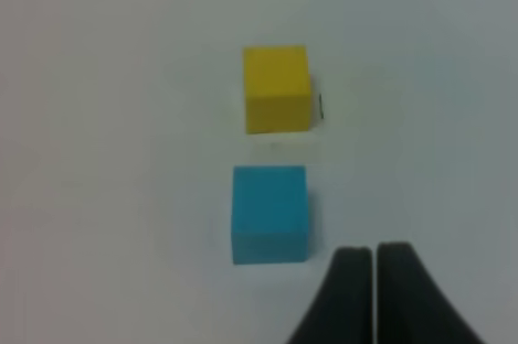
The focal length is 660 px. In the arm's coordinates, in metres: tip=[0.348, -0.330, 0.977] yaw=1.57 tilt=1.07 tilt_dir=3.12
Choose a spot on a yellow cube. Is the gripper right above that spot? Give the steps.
Yellow cube: at (278, 84)
Spot straight below the gripper: below the picture
Offset right in the picture ≈ -0.033 m
Offset up in the picture ≈ 0.207 m
Picture right, in the arm's axes = (cos(yaw), sin(yaw)) = (cos(1.57), sin(1.57)) = (0.001, 1.000)
Picture up, in the arm's axes = (-sin(yaw), cos(yaw)) = (-1.000, 0.001)
Move = offset right × picture right + offset up × picture up = -0.033 × (0.001, 1.000) + 0.207 × (-1.000, 0.001) = (-0.207, -0.033) m
New position = tip + move = (0.348, -0.330) + (-0.207, -0.033) = (0.141, -0.363) m
Distance to move = √((-0.207)² + (-0.033)²) = 0.210 m
Lined up (within 0.02 m)? 0.210 ≥ 0.02, so no
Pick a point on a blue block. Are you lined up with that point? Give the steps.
Blue block: at (271, 203)
Spot straight below the gripper: below the picture
Offset right in the picture ≈ -0.033 m
Offset up in the picture ≈ 0.128 m
Picture right, in the arm's axes = (cos(yaw), sin(yaw)) = (cos(1.57), sin(1.57)) = (0.001, 1.000)
Picture up, in the arm's axes = (-sin(yaw), cos(yaw)) = (-1.000, 0.001)
Move = offset right × picture right + offset up × picture up = -0.033 × (0.001, 1.000) + 0.128 × (-1.000, 0.001) = (-0.128, -0.033) m
New position = tip + move = (0.348, -0.330) + (-0.128, -0.033) = (0.220, -0.363) m
Distance to move = √((-0.128)² + (-0.033)²) = 0.132 m
Lined up (within 0.02 m)? 0.132 ≥ 0.02, so no
